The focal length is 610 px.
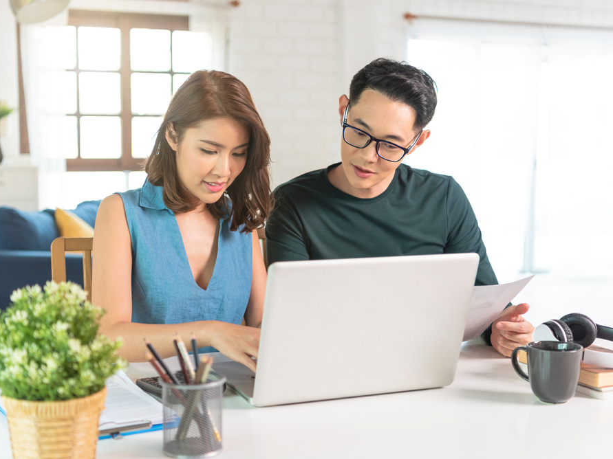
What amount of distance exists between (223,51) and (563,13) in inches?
119

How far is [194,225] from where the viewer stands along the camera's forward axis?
1.46 meters

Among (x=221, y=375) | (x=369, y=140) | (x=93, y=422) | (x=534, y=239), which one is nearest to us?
(x=93, y=422)

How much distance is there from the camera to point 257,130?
4.31ft

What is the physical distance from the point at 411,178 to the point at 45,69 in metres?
3.63

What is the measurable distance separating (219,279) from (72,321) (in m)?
0.77

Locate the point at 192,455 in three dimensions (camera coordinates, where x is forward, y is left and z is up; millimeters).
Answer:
(763, 141, -282)

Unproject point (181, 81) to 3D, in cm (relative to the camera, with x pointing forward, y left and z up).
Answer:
(483, 99, 117)

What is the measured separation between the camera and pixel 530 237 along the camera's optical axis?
549cm

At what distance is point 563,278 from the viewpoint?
552cm

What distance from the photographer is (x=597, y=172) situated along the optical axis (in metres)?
5.55

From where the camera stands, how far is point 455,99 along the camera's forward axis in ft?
17.1

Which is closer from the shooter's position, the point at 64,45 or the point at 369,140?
the point at 369,140

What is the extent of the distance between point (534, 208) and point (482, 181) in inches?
22.0

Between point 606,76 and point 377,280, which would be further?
point 606,76

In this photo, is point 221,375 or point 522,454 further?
point 221,375

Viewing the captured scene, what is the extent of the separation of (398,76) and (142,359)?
90cm

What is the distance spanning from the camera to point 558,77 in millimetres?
5427

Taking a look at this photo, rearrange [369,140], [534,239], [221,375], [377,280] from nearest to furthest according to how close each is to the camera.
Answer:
[377,280], [221,375], [369,140], [534,239]

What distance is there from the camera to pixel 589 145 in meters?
5.51

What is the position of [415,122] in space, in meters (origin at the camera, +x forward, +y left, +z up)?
(1.56, -0.28, 0.27)

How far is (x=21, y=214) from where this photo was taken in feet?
9.94

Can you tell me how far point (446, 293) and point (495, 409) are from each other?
197 millimetres
